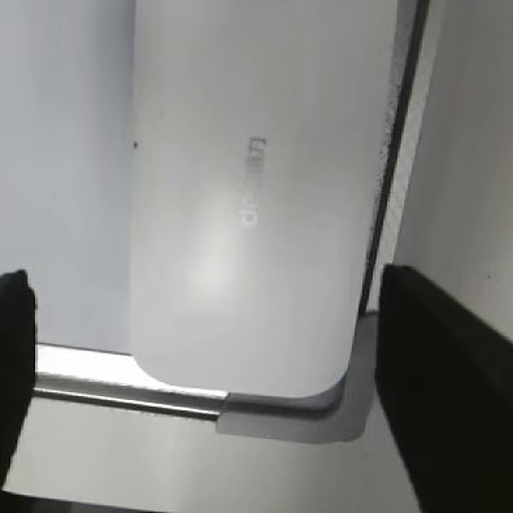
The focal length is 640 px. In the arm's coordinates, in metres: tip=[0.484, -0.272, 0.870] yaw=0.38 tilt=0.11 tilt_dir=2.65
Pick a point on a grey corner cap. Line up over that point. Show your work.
Grey corner cap: at (330, 416)
Going straight down, the gripper lands at: (213, 208)
Error right in the picture: about 0.038 m
Error up in the picture: about -0.075 m
Picture right, in the arm's axes = (cos(yaw), sin(yaw)) = (cos(0.38), sin(0.38)) = (0.929, 0.371)
Picture up, in the arm's axes = (-sin(yaw), cos(yaw)) = (-0.371, 0.929)
Move = error right * picture right + error up * picture up = 0.038 * (0.929, 0.371) + (-0.075) * (-0.371, 0.929) = (0.063, -0.056) m
Target = tip + move = (0.484, -0.272) + (0.063, -0.056) = (0.547, -0.328) m
Length of the move = sqrt(0.063^2 + (-0.056)^2) = 0.084 m
Lined up to begin with (within 0.02 m)? 0.084 >= 0.02, so no
